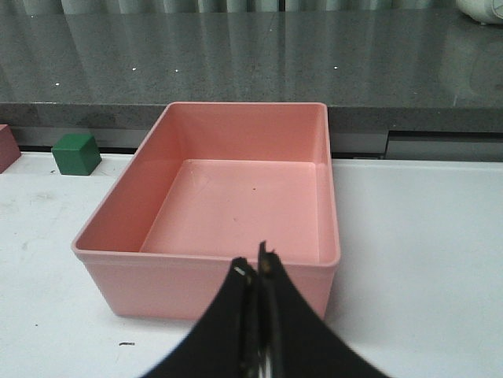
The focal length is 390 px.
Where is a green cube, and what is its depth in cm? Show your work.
Location: (75, 153)
Endpoints: (76, 134), (76, 175)
Size in pixels = 175 - 134 = 41 px
Real size ~ 6.7 cm
Distance from the camera = focal length * real size / size in pixels = 390 * 6.7 / 41 = 63.7 cm
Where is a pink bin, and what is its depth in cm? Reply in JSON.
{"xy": [224, 177], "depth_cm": 60.6}
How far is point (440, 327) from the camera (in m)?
0.39
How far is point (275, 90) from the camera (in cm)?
65.3
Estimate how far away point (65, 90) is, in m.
0.68
